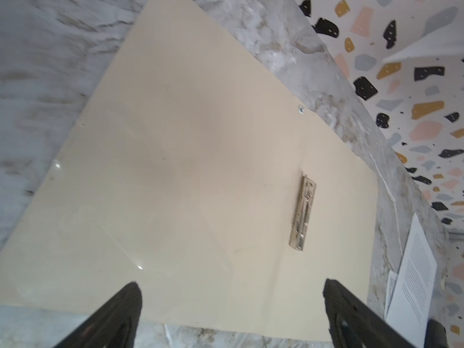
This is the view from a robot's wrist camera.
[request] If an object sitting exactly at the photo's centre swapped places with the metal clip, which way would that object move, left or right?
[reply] right
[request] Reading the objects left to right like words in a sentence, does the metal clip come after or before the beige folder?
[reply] after
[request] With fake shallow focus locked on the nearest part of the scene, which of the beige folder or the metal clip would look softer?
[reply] the metal clip
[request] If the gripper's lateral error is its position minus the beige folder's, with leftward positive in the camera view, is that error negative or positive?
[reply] negative
